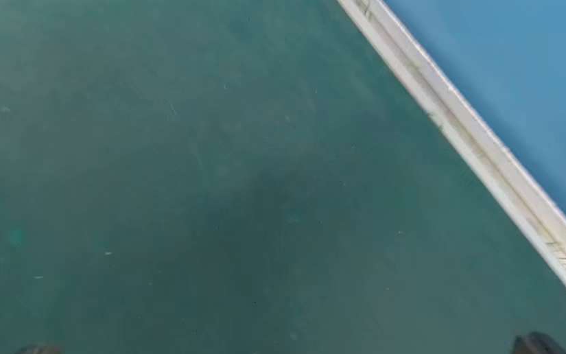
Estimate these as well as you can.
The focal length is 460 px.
Which of these is closer to the viewer: the spot at 5,337 or the spot at 368,33? Reply in plain English.

the spot at 5,337

Which of these is closer to the viewer: the spot at 508,143 or the spot at 73,324? Reply in plain English.

the spot at 73,324

Distance, the spot at 46,2 to the spot at 508,143 (inches)? Reply in plain English.

Around 12.6 in.

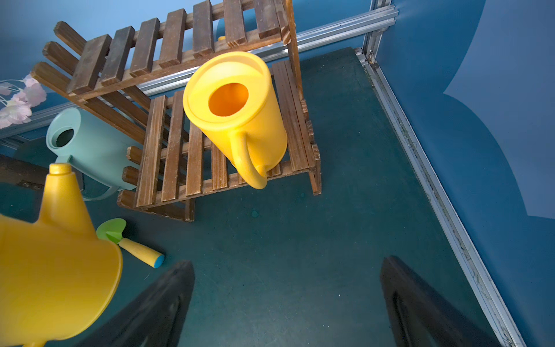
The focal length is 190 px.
Which of these is closer to the viewer: the spot at 46,198 or the spot at 366,136? Reply in plain English.

the spot at 46,198

Distance, the spot at 46,198 to the spot at 366,136 (inches)? Reply in plain English.

Around 19.9 in.

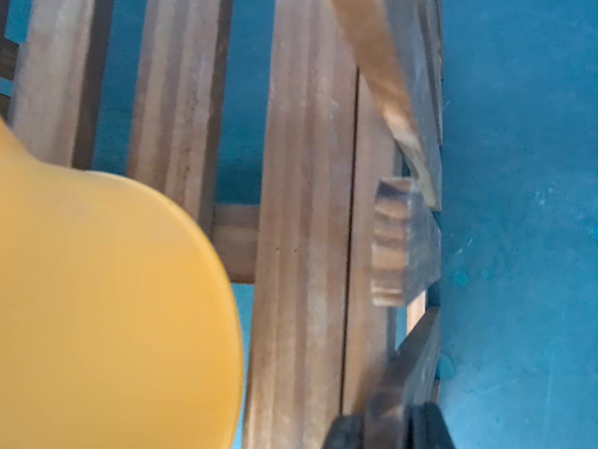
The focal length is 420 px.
Which of these is closer to the viewer: the spot at 260,441 or the spot at 464,61? Reply in plain English.

the spot at 260,441

Distance, the spot at 464,61 to the spot at 247,441 (inches)? Reply in plain English.

Around 8.9 in.

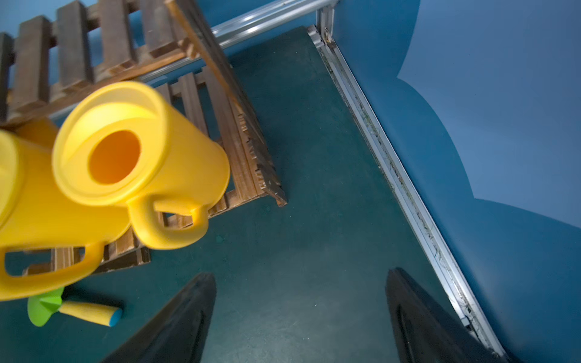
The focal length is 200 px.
Which of these is closer to the viewer: the spot at 180,307 or the spot at 331,122? Reply in plain English.

the spot at 180,307

Distance, the spot at 180,307 to the spot at 107,243 (inches)? Reply in plain English.

Around 10.0 in.

